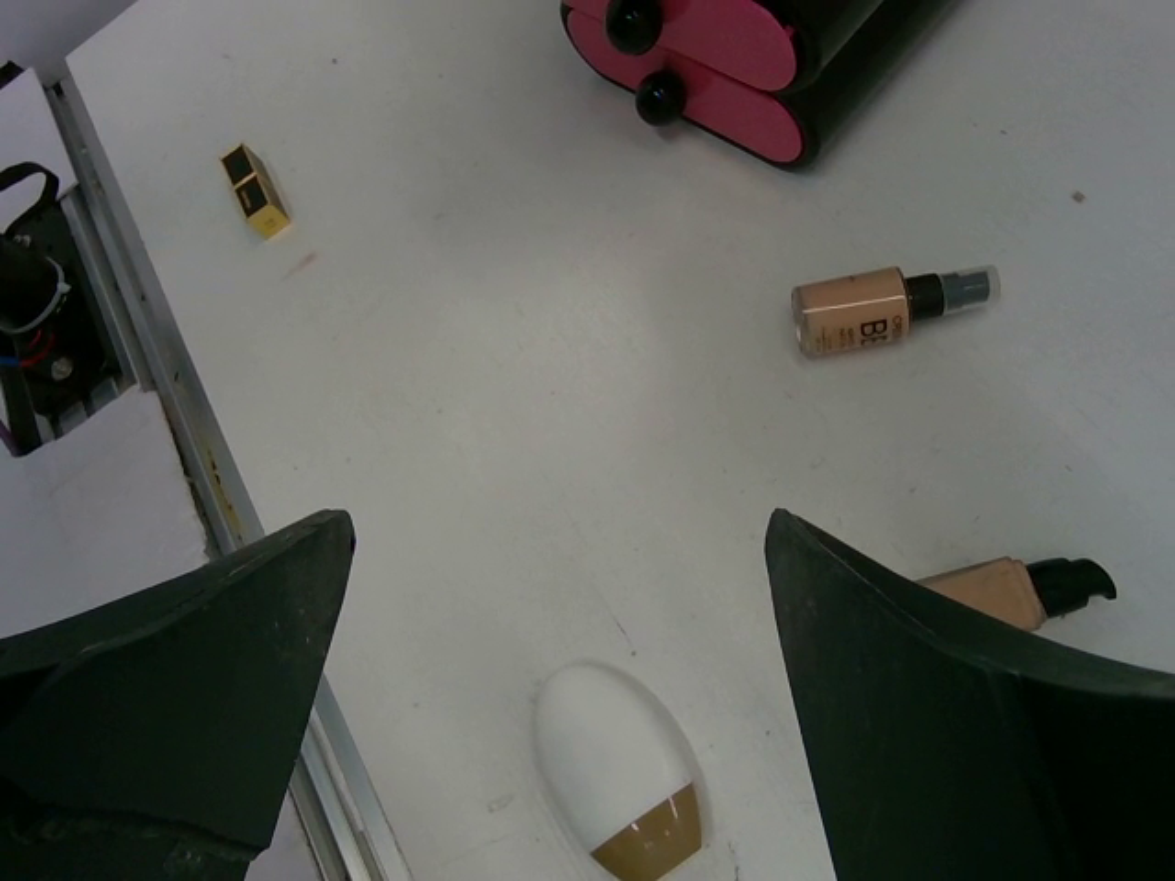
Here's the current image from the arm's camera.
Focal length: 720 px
[request] Quick check: the dark cap at pixel (1067, 582) wider than 4.2 cm?
[reply] no
[request] Measure longest side of the dark cap at pixel (1067, 582). Answer in centimeters.
[reply] 3.0 cm
